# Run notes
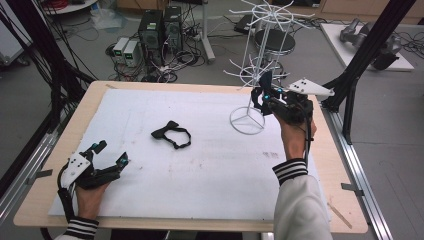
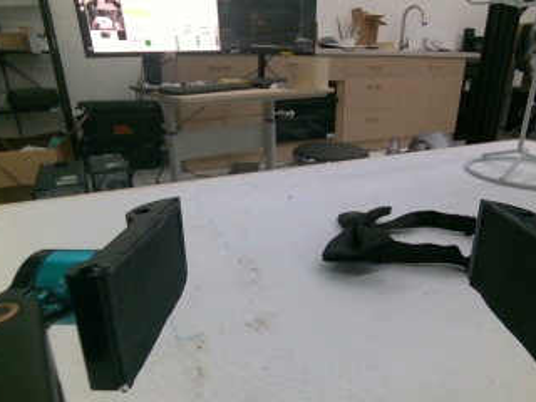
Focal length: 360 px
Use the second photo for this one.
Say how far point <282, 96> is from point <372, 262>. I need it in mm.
about 1458 mm
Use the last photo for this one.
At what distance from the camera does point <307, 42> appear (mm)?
about 1940 mm
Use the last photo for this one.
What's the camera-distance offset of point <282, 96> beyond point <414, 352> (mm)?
about 1440 mm
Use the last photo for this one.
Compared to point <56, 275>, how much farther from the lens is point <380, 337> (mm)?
about 112 mm
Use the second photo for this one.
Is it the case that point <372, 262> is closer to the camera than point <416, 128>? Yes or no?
yes
